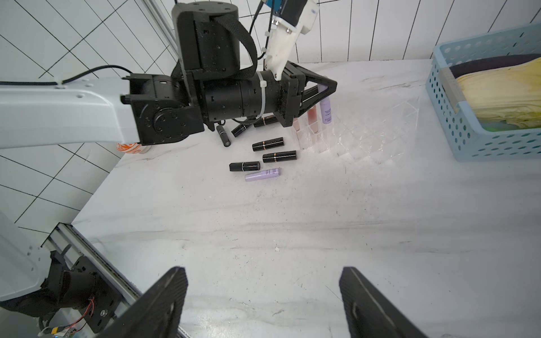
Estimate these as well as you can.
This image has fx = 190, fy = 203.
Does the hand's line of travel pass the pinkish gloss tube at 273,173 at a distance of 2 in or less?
No.
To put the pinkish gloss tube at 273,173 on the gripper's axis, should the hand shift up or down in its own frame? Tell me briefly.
You'd move down.
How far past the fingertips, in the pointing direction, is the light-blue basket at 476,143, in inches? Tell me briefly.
8.3 in or so.
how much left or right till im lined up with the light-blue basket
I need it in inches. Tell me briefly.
About 12.6 in right, I think.
